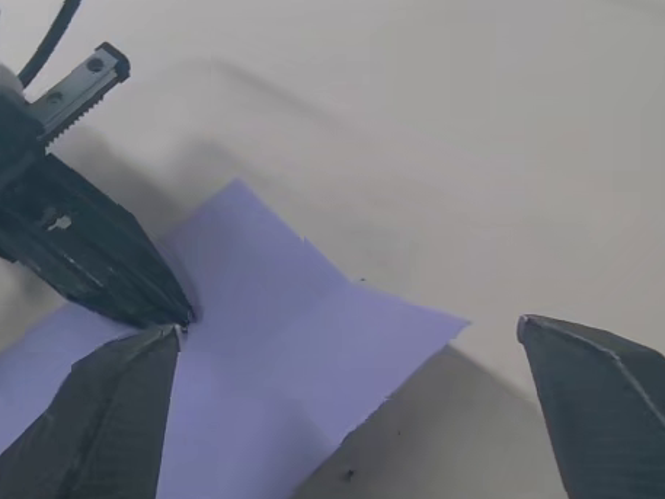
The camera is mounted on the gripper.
Depth-wise, which is further back, pixel (300, 336) or pixel (197, 239)?
Answer: Of pixel (300, 336) and pixel (197, 239), the more remote from the camera is pixel (197, 239).
If you stretched a string from pixel (344, 162) straight to pixel (89, 421), how long would it be?
Answer: The distance separating pixel (344, 162) and pixel (89, 421) is roughly 6.0 inches.
farther from camera: pixel (89, 421) or pixel (0, 128)?
Answer: Of pixel (89, 421) and pixel (0, 128), the camera is farther from pixel (0, 128).
Report the depth value at pixel (226, 329).
Answer: The image puts pixel (226, 329) at a depth of 6.7 inches.
Is pixel (140, 431) farther from the camera than pixel (344, 162), or is it the other way around?
Answer: Of the two, pixel (140, 431) and pixel (344, 162), the farther is pixel (344, 162).
I'm wondering how far pixel (140, 431) is from pixel (226, 329).
Answer: Pixel (226, 329) and pixel (140, 431) are 3.8 inches apart.
